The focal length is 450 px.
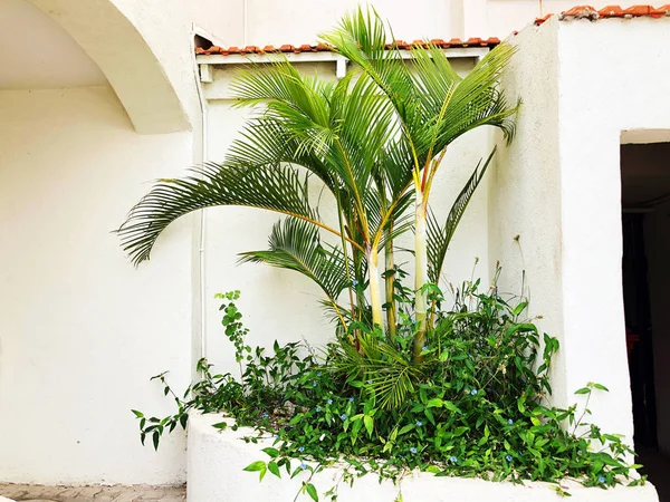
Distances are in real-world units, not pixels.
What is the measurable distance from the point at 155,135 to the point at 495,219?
287 cm

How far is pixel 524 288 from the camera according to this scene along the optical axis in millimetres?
2988

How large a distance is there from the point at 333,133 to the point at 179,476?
2999 millimetres

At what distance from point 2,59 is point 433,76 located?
3362 mm

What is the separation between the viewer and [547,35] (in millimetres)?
2658

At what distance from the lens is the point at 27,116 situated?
13.1 feet

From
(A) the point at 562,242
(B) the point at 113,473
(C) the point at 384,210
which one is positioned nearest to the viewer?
(A) the point at 562,242

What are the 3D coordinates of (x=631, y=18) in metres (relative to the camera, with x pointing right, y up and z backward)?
(1.65, 1.29, -2.52)

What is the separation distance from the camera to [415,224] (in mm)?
2816

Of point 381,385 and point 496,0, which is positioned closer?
point 381,385

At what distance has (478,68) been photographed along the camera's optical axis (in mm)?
2797

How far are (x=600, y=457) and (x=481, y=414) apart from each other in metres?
0.58

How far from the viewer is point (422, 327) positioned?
9.07ft

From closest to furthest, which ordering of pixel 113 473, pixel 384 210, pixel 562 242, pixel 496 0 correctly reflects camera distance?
1. pixel 562 242
2. pixel 384 210
3. pixel 113 473
4. pixel 496 0

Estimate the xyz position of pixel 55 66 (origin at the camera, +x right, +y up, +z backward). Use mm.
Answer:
(-2277, 1505, -3684)

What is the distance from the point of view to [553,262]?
2.60 m

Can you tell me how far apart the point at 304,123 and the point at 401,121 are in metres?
0.58

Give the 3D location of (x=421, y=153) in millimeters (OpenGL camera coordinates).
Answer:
(530, 599, -2773)

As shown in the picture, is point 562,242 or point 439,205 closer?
point 562,242

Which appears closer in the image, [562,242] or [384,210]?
[562,242]

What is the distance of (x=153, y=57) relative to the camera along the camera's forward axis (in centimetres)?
326

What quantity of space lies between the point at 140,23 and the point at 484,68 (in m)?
2.32

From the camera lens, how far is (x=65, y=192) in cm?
389
